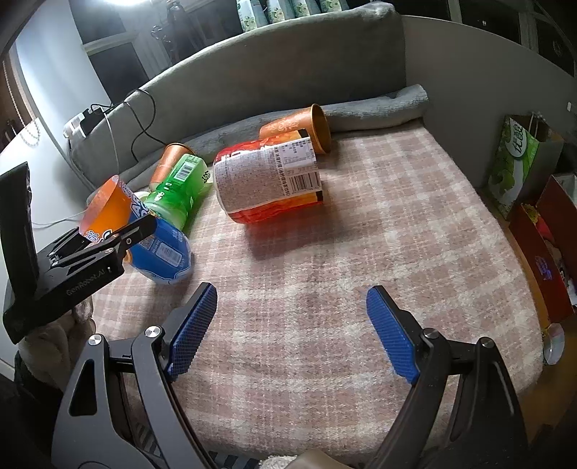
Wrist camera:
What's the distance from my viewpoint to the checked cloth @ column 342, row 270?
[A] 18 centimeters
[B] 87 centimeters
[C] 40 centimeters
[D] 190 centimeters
[A]
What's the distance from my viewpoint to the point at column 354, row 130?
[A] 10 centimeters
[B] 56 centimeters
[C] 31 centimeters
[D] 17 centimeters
[C]
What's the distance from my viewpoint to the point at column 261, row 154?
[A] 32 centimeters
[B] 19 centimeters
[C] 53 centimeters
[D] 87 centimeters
[B]
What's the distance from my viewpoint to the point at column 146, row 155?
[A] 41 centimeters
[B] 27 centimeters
[A]
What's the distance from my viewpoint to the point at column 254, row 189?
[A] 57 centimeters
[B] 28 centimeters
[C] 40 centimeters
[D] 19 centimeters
[D]
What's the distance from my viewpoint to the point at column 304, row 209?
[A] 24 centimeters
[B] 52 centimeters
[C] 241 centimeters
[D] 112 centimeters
[A]
